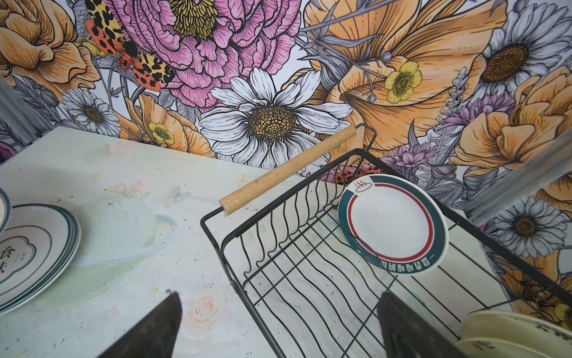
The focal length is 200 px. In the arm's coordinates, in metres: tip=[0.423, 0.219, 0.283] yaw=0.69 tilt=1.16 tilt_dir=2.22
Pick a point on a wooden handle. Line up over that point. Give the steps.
Wooden handle: at (237, 199)
Where the gripper would land: (264, 336)
Offset right in the image ≈ -0.038 m
Offset up in the image ≈ 0.111 m
Image right, in the arm's axes = (cos(yaw), sin(yaw)) = (cos(0.69), sin(0.69)) = (0.771, 0.637)
Image up, in the arm's axes = (-sin(yaw), cos(yaw)) = (-0.637, 0.771)
Move = offset right × image right + offset up × image up = -0.038 × (0.771, 0.637) + 0.111 × (-0.637, 0.771) = (-0.100, 0.061) m
Target = tip + move = (0.423, 0.219) + (-0.100, 0.061) = (0.323, 0.280) m
Length of the move = √((-0.100)² + 0.061²) = 0.117 m
Already lined up (within 0.02 m)? 0.117 ≥ 0.02, so no
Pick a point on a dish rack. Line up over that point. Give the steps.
Dish rack: at (308, 288)
Where the gripper would land: (264, 336)
Offset right in the image ≈ 0.083 m
Offset up in the image ≈ 0.080 m
Image right, in the arm's axes = (cos(yaw), sin(yaw)) = (cos(0.69), sin(0.69)) = (0.771, 0.637)
Image up, in the arm's axes = (-sin(yaw), cos(yaw)) = (-0.637, 0.771)
Move = offset right × image right + offset up × image up = 0.083 × (0.771, 0.637) + 0.080 × (-0.637, 0.771) = (0.013, 0.115) m
Target = tip + move = (0.423, 0.219) + (0.013, 0.115) = (0.436, 0.334) m
Length of the move = √(0.013² + 0.115²) = 0.116 m
Already lined up (within 0.02 m)? 0.116 ≥ 0.02, so no
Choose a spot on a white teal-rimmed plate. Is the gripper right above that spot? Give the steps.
White teal-rimmed plate: at (392, 219)
Where the gripper would land: (264, 336)
Offset right in the image ≈ 0.218 m
Offset up in the image ≈ 0.164 m
Image right, in the arm's axes = (cos(yaw), sin(yaw)) = (cos(0.69), sin(0.69)) = (0.771, 0.637)
Image up, in the arm's axes = (-sin(yaw), cos(yaw)) = (-0.637, 0.771)
Move = offset right × image right + offset up × image up = 0.218 × (0.771, 0.637) + 0.164 × (-0.637, 0.771) = (0.064, 0.265) m
Target = tip + move = (0.423, 0.219) + (0.064, 0.265) = (0.487, 0.484) m
Length of the move = √(0.064² + 0.265²) = 0.273 m
Lined up (within 0.02 m)? 0.273 ≥ 0.02, so no
